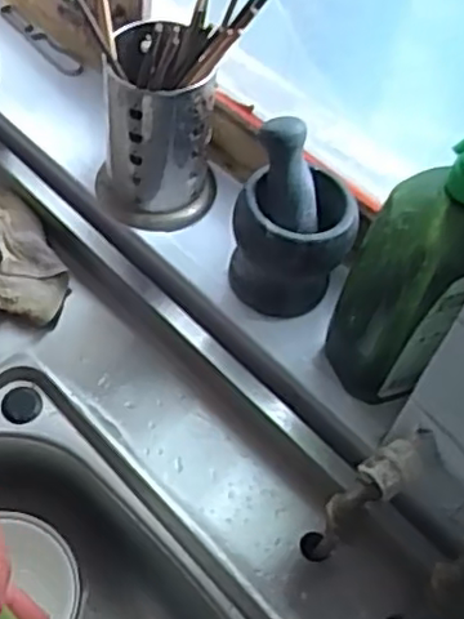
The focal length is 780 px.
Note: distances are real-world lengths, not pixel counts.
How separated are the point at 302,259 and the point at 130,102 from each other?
7.65 inches

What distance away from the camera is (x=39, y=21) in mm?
914

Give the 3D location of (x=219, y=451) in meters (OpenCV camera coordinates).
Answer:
(-0.013, 0.129, 0.717)

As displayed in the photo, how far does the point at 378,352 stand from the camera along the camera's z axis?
2.082 ft

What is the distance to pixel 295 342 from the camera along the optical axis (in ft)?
2.33

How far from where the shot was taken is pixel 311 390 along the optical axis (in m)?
0.69

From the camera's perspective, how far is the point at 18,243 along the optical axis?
2.569ft

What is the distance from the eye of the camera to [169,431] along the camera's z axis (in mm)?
724

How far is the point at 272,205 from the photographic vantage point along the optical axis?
665mm

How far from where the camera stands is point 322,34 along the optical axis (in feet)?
2.31

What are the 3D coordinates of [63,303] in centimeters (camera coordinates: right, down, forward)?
(-17.7, -0.7, 80.2)

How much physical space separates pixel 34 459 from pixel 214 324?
0.729ft

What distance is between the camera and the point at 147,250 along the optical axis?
74.8 centimetres

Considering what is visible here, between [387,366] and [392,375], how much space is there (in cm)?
1.0

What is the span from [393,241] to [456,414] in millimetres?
125

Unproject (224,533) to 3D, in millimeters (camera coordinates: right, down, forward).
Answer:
(-8, 193, 683)

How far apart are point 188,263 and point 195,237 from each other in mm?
29
